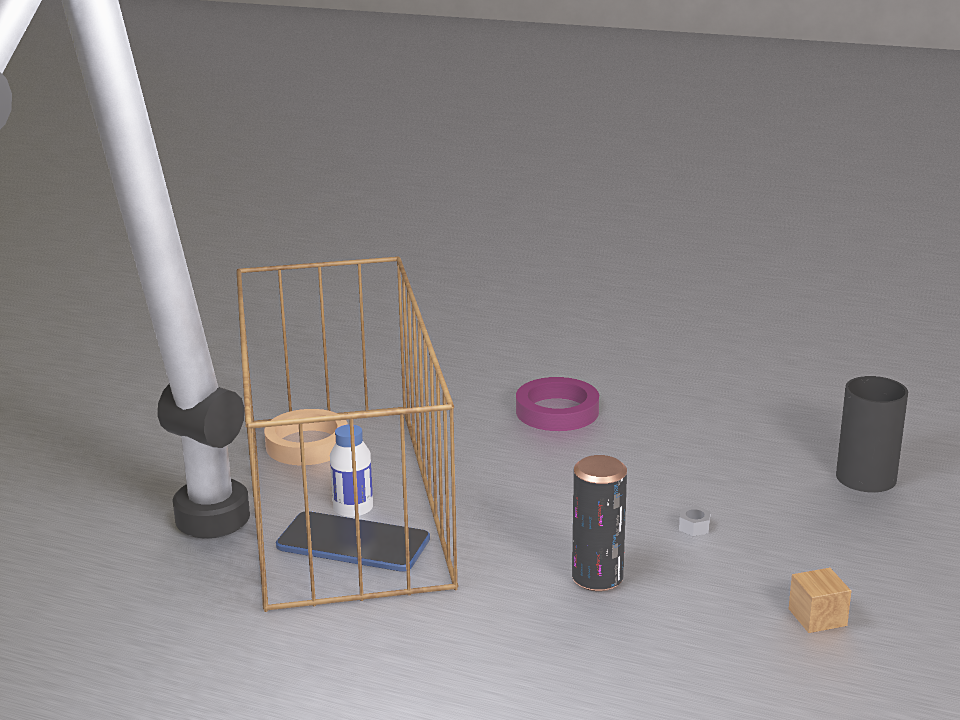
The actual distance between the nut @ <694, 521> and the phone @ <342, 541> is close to 0.38 m.
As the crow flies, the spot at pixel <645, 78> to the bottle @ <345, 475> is 2.09 m.
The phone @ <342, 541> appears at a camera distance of 1.50 m.
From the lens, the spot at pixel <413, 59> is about 3.60 m away.
